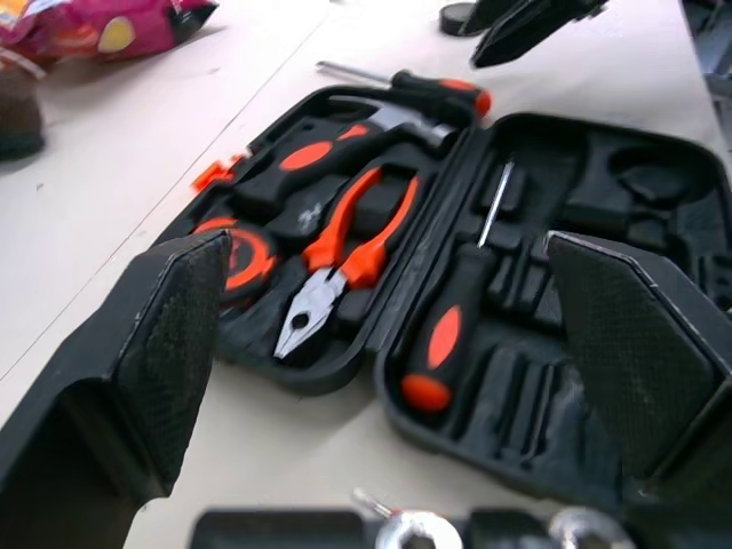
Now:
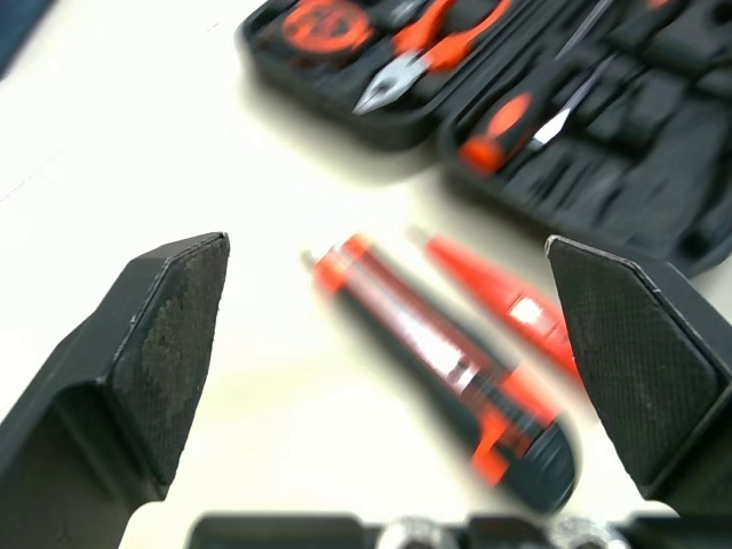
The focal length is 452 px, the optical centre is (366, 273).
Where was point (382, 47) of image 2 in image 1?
[293, 266]
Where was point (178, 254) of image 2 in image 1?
on the gripper
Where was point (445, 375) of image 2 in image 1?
out of view
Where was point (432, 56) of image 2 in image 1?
[349, 270]
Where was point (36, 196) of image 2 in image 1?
out of view
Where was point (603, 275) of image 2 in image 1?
on the gripper
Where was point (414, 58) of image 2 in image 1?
[330, 276]
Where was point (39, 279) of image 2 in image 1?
out of view
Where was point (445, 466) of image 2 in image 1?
out of view
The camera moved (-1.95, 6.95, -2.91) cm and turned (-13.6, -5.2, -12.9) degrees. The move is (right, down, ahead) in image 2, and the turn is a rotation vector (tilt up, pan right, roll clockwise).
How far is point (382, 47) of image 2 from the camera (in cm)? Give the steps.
Same point in image 1: (293, 266)
Lens distortion: small
With the camera's turn undone = (293, 266) rotated by (13.6, 5.2, 12.9) degrees = (348, 146)
Shift in y = 146 − 47 = 99 px
Pixels from centre = 146 − 273 = -127 px
Depth = (focal length × move down − pixels from centre × move ahead) ÷ shift = (452 × 6.95 − (-127) × (-2.91)) ÷ 99 = (3141.4 − 369.57) ÷ 99 = 2771.83 ÷ 99 = 28.0 cm
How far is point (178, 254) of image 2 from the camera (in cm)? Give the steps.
Same point in image 1: it moves with the camera, so can't triangulate
Depth by eye ≈ 7.5 cm
